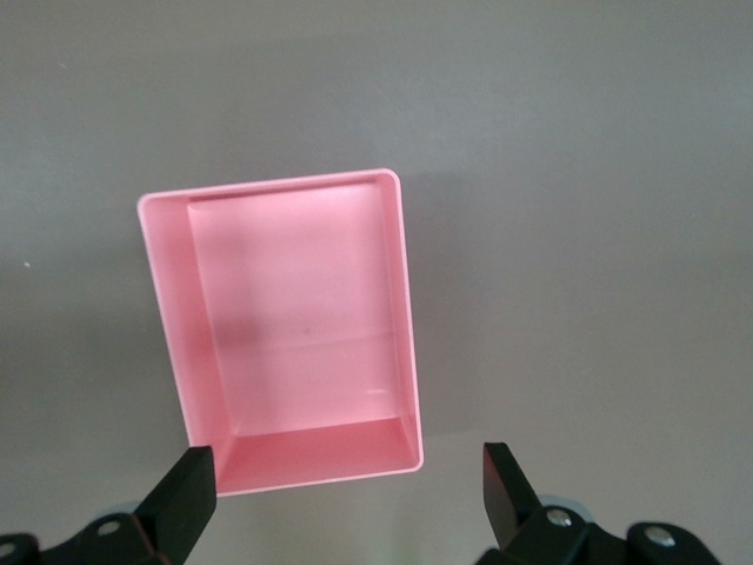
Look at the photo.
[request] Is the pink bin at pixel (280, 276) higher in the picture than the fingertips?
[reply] Yes.
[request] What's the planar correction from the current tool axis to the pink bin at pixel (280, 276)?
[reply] Jog 4.0 inches to the left and 1.0 inches up.
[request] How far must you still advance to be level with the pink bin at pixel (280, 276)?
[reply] About 14.8 inches.
